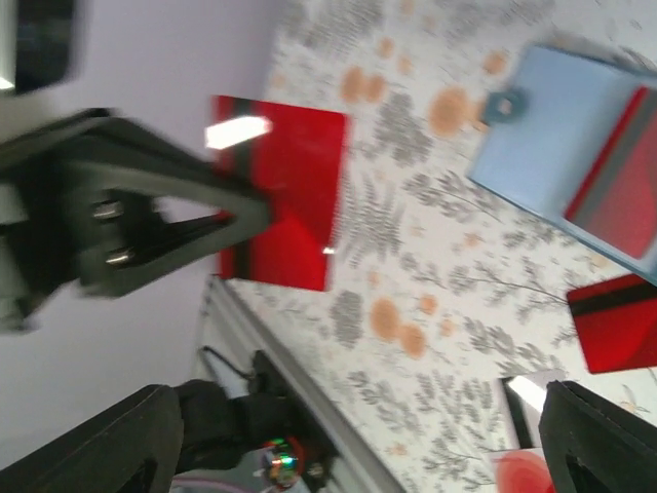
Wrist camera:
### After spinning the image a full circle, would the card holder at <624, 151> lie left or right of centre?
right

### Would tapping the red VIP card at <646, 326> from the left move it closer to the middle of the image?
no

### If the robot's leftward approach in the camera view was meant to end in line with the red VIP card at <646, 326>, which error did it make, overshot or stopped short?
overshot

